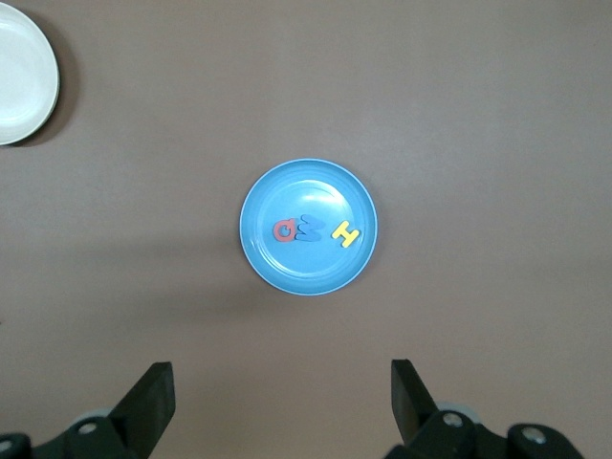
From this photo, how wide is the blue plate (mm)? About 197 mm
